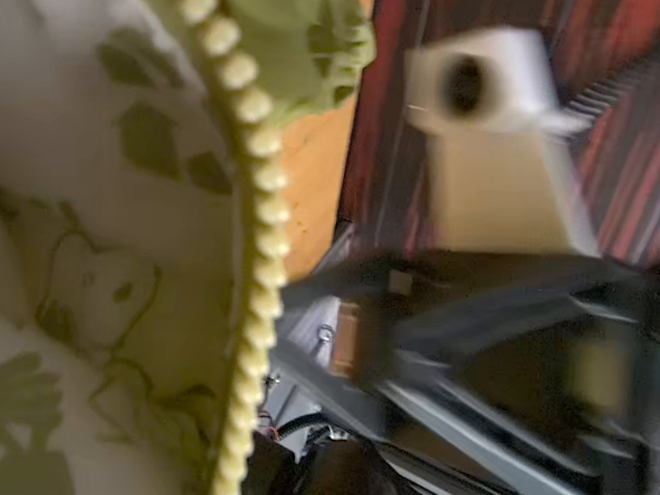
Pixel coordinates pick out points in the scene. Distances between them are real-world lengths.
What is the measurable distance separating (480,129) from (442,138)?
0.044ft

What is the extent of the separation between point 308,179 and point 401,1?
19.0cm

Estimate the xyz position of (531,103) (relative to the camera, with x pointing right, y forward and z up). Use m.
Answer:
(0.062, 0.195, 0.045)

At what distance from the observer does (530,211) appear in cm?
19.8

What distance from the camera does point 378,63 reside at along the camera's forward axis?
55.8 centimetres

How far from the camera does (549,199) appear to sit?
0.645ft

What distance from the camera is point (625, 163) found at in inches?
20.93

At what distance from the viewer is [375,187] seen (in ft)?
2.045

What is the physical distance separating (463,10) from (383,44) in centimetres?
7.4

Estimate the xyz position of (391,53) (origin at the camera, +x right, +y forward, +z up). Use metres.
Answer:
(0.055, 0.551, 0.178)

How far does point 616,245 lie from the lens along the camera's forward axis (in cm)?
56.5

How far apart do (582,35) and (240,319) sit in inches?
19.88

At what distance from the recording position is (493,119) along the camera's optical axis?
19.8 centimetres

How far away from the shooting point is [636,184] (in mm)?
536
